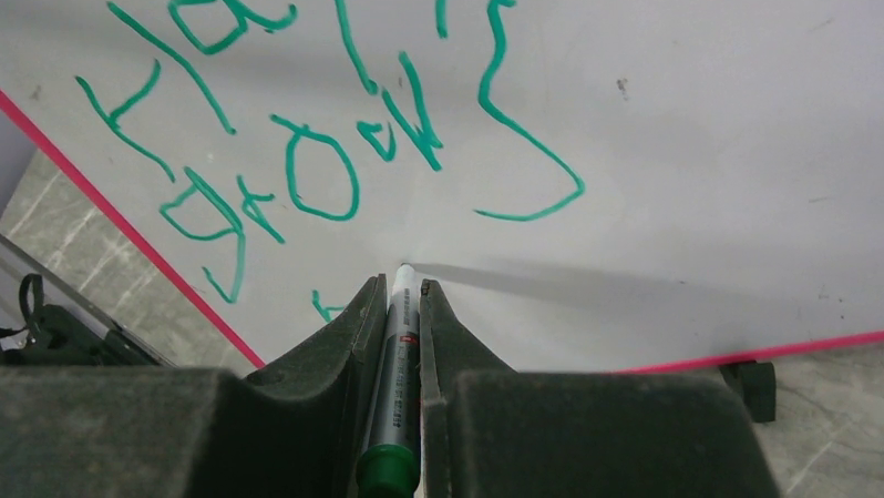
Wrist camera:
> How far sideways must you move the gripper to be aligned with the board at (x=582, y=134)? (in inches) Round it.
Roughly 2 in right.
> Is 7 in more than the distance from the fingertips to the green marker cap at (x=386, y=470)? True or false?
true
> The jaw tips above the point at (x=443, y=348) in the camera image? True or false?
True.
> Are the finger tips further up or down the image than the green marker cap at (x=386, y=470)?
In the image, the finger tips appear further up.
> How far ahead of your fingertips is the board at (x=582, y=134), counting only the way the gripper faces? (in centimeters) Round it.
4 cm more.
